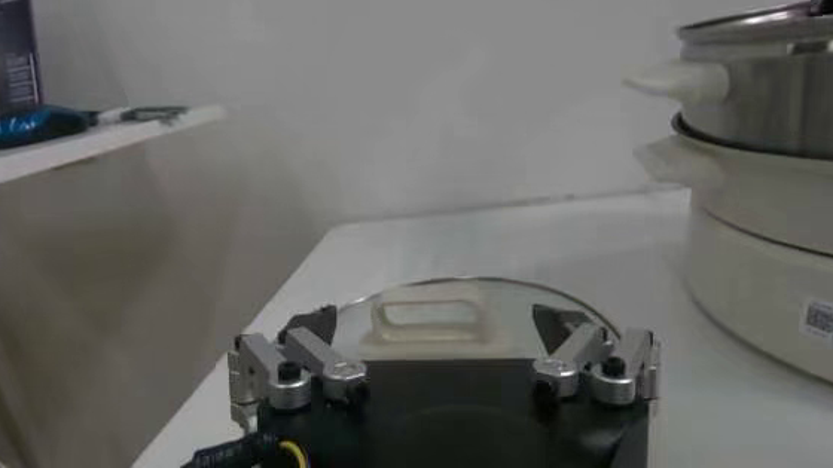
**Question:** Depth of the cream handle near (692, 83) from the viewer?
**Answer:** Somewhere near 306 millimetres.

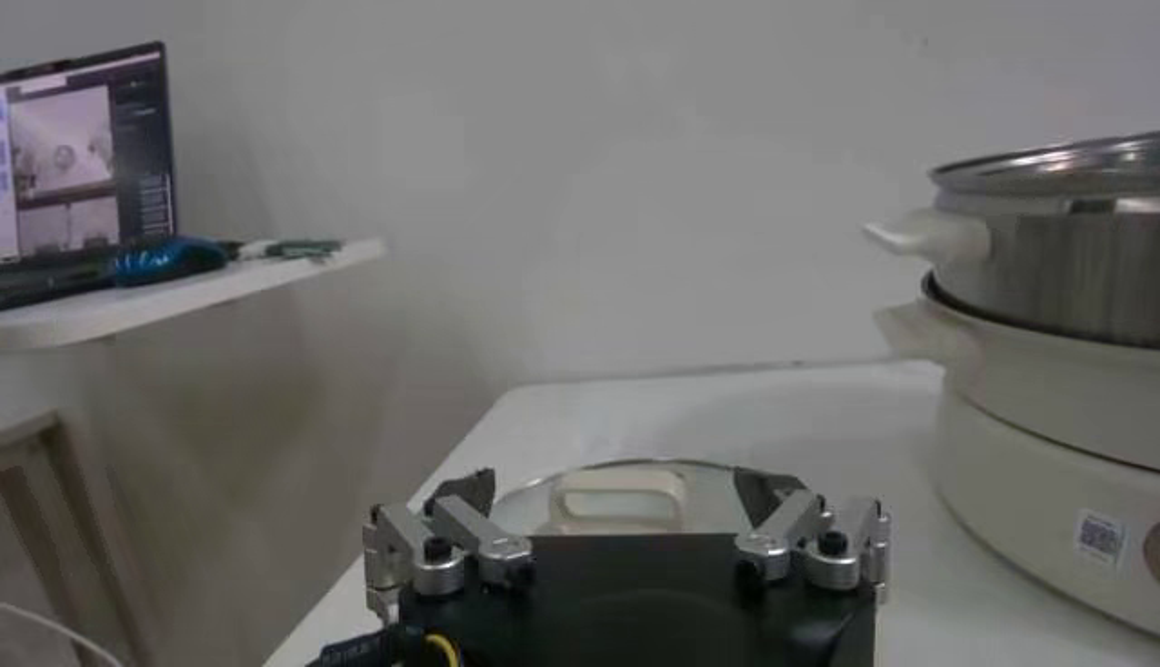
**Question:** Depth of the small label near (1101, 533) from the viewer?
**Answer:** Somewhere near 273 millimetres.

